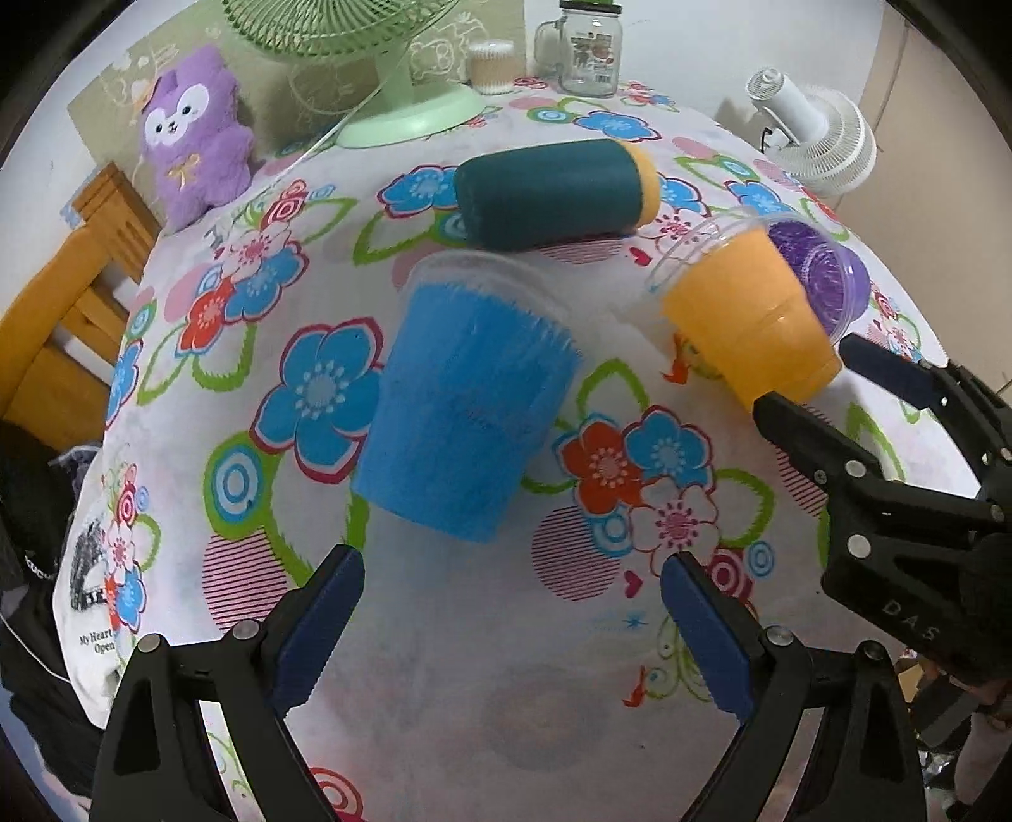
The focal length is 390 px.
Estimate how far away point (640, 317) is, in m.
0.188
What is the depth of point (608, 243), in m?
0.211
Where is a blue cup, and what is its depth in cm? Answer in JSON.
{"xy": [465, 405], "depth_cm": 10.9}
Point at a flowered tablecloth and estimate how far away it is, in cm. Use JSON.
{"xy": [481, 715], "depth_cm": 12.4}
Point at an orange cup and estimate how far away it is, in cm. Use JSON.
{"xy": [747, 317], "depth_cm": 12.8}
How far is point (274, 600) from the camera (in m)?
0.142
